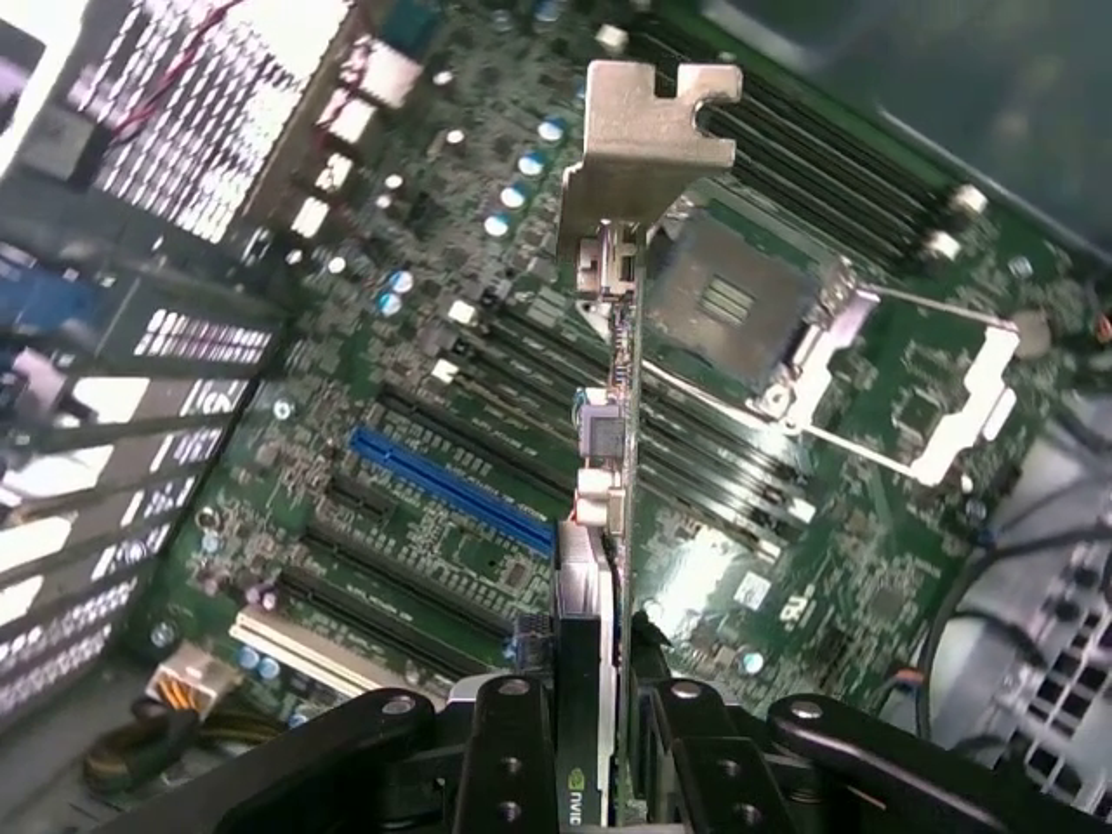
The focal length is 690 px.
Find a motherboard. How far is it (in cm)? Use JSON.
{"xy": [365, 546], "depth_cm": 26.7}
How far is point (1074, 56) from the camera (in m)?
0.20
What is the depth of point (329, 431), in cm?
26.4
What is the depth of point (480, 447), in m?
0.26
